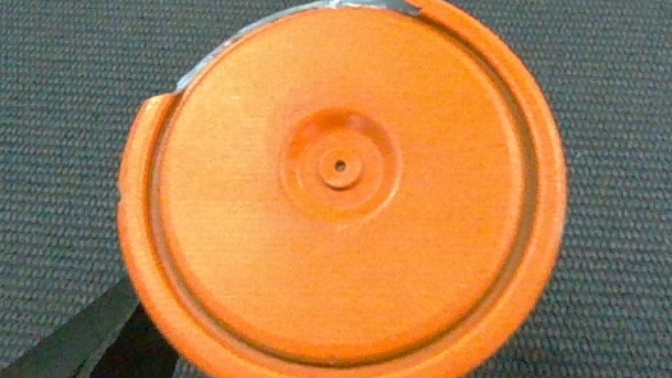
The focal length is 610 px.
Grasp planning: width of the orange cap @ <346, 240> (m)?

0.051m

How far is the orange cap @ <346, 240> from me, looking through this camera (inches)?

2.7in

